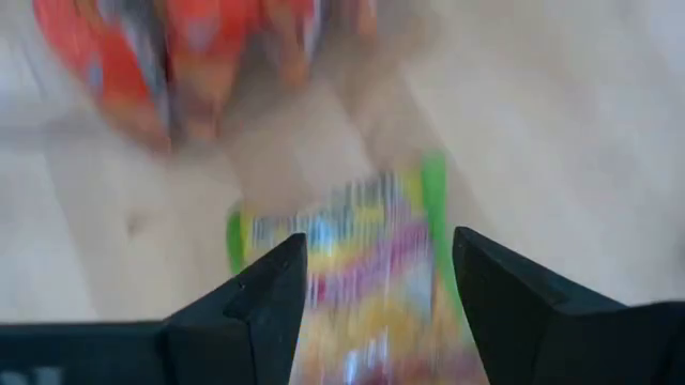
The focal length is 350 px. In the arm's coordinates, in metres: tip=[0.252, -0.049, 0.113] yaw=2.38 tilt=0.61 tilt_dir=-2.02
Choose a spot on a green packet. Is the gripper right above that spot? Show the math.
Green packet: at (353, 273)
Going straight down, the gripper lands at: (389, 256)
Offset right in the picture: about -0.017 m
Offset up in the picture: about -0.008 m
Picture right, in the arm's axes = (cos(yaw), sin(yaw)) = (cos(2.38), sin(2.38)) = (-0.724, 0.690)
Picture up, in the arm's axes = (-sin(yaw), cos(yaw)) = (-0.690, -0.724)
Move = offset right * picture right + offset up * picture up = -0.017 * (-0.724, 0.690) + (-0.008) * (-0.690, -0.724) = (0.018, -0.006) m
Target = tip + move = (0.252, -0.049) + (0.018, -0.006) = (0.270, -0.055) m
Length of the move = sqrt(0.018^2 + (-0.006)^2) = 0.019 m
Lined up (within 0.02 m)? 0.019 < 0.02, so yes
